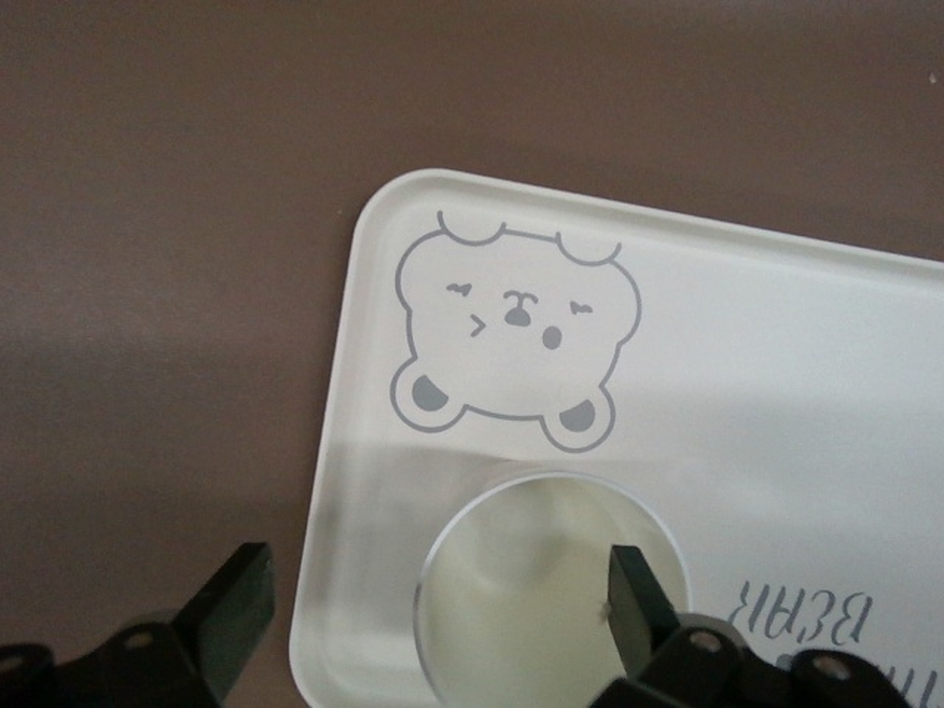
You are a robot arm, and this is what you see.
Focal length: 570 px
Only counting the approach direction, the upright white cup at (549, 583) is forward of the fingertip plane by 0.066 m.
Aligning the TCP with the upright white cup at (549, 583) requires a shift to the right.
